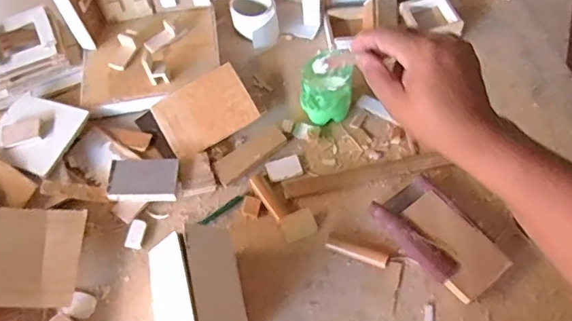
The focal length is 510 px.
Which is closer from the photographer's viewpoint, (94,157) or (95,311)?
(95,311)

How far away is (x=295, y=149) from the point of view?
1.952 feet

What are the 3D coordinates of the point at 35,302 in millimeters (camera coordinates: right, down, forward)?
(-248, 140, 493)

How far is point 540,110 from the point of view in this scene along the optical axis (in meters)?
0.584

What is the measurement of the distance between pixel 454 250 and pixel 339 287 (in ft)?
0.390

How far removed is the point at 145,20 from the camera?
69.6 centimetres

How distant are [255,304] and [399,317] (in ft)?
0.460

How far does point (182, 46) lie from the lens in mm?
655

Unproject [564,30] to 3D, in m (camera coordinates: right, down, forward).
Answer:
(0.755, -0.352, 1.402)

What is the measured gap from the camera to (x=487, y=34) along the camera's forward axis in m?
0.672

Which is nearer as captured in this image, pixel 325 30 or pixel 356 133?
pixel 356 133

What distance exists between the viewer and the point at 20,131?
23.40 inches

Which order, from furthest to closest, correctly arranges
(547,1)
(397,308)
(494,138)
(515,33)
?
(547,1) > (515,33) > (397,308) > (494,138)

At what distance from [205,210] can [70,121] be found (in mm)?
201

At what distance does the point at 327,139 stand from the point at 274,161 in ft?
0.230

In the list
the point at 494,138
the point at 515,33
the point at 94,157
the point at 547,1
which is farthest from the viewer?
the point at 547,1

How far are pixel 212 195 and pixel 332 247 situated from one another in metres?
0.145

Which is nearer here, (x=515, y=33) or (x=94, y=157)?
(x=94, y=157)

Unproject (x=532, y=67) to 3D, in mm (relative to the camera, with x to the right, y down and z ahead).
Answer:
(293, -111, 612)

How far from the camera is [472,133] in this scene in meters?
0.384

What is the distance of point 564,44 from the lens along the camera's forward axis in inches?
55.47

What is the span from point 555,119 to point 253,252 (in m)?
0.376

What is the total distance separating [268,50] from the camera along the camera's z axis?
2.261 feet
